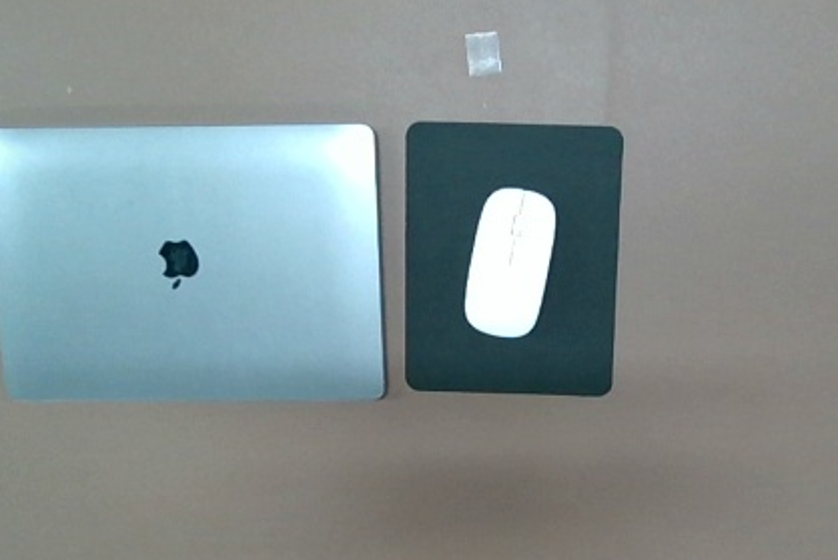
How wide should I open the fingers to get around the white mouse?
2.3 inches.

Length of the white mouse (longest side)?
4.4 inches.

Estimate depth: the white mouse.
23.1 inches.

